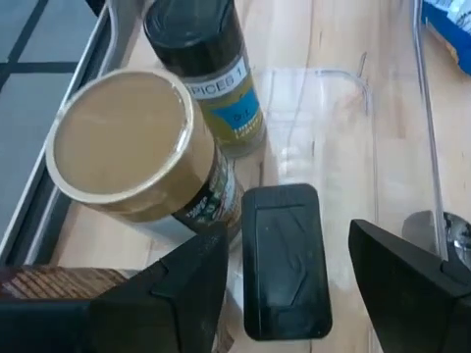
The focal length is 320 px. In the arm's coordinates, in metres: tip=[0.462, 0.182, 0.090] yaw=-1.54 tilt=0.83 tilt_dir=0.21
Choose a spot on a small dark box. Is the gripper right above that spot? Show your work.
Small dark box: at (285, 257)
Going straight down, the gripper lands at: (297, 242)
Error right in the image ≈ -0.004 m
Error up in the image ≈ -0.005 m
Image right, in the arm's axes = (cos(yaw), sin(yaw)) = (cos(-1.54), sin(-1.54)) = (0.031, -1.000)
Image up, in the arm's axes = (-sin(yaw), cos(yaw)) = (1.000, 0.031)
Move = error right * image right + error up * image up = -0.004 * (0.031, -1.000) + (-0.005) * (1.000, 0.031) = (-0.005, 0.004) m
Target = tip + move = (0.462, 0.182) + (-0.005, 0.004) = (0.457, 0.186) m
Distance to move = sqrt((-0.005)^2 + 0.004^2) = 0.006 m
Lined up (within 0.02 m)? 0.006 < 0.02, so yes
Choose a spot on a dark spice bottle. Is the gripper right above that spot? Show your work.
Dark spice bottle: at (206, 73)
Going straight down, the gripper lands at: (297, 242)
Error right in the image ≈ -0.039 m
Error up in the image ≈ 0.084 m
Image right, in the arm's axes = (cos(yaw), sin(yaw)) = (cos(-1.54), sin(-1.54)) = (0.031, -1.000)
Image up, in the arm's axes = (-sin(yaw), cos(yaw)) = (1.000, 0.031)
Move = error right * image right + error up * image up = -0.039 * (0.031, -1.000) + 0.084 * (1.000, 0.031) = (0.083, 0.042) m
Target = tip + move = (0.462, 0.182) + (0.083, 0.042) = (0.545, 0.224) m
Distance to move = sqrt(0.083^2 + 0.042^2) = 0.093 m
Lined up (within 0.02 m)? 0.093 >= 0.02, so no
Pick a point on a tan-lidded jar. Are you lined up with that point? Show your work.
Tan-lidded jar: at (136, 147)
Going straight down, the gripper lands at: (297, 242)
Error right in the image ≈ -0.051 m
Error up in the image ≈ 0.029 m
Image right, in the arm's axes = (cos(yaw), sin(yaw)) = (cos(-1.54), sin(-1.54)) = (0.031, -1.000)
Image up, in the arm's axes = (-sin(yaw), cos(yaw)) = (1.000, 0.031)
Move = error right * image right + error up * image up = -0.051 * (0.031, -1.000) + 0.029 * (1.000, 0.031) = (0.027, 0.052) m
Target = tip + move = (0.462, 0.182) + (0.027, 0.052) = (0.489, 0.234) m
Distance to move = sqrt(0.027^2 + 0.052^2) = 0.059 m
Lined up (within 0.02 m)? 0.059 >= 0.02, so no
